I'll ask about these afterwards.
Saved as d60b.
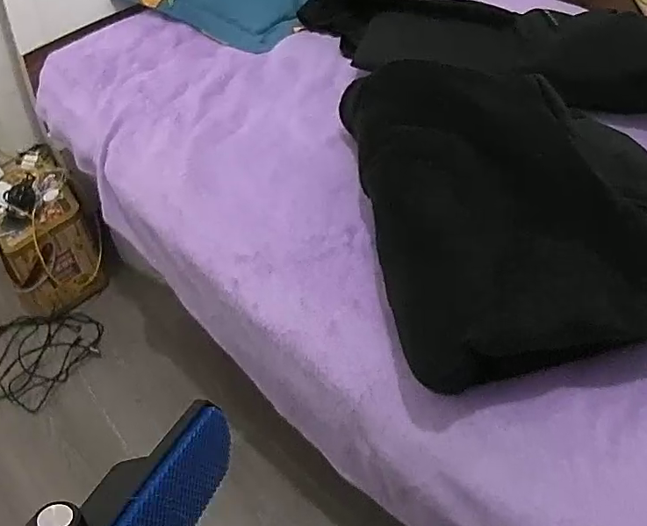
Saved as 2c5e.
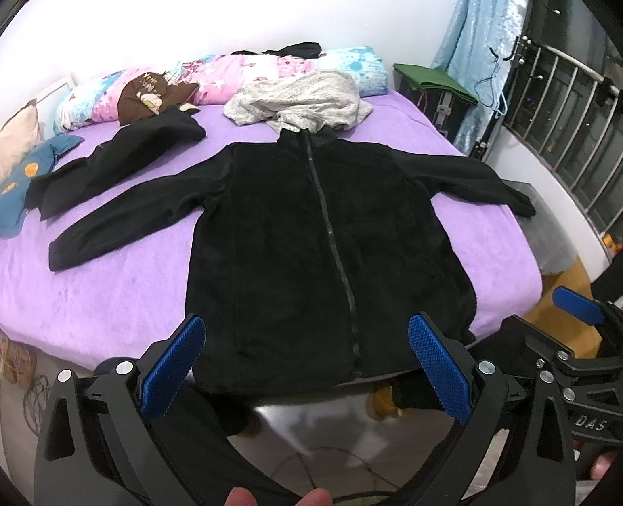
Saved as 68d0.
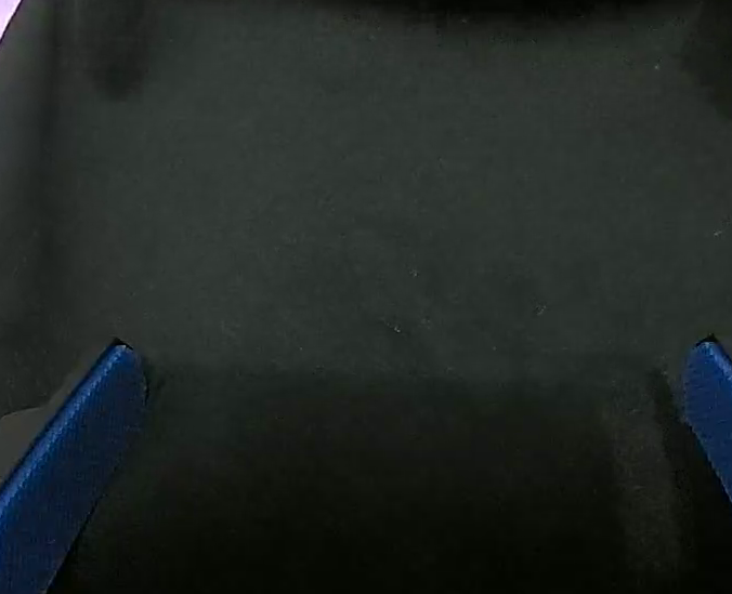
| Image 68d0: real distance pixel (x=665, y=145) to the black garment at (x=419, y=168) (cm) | 7.0 |
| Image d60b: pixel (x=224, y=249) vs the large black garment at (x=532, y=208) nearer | large black garment at (x=532, y=208) |
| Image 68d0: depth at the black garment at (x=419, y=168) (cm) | 16.5 |
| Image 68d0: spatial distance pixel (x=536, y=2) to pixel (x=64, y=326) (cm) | 15.5 |
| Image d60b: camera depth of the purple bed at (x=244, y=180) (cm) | 62.8 |
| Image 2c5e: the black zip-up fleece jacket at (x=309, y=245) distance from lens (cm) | 47.4 |
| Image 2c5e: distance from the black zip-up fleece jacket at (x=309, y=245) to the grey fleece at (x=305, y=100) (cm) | 55.1 |
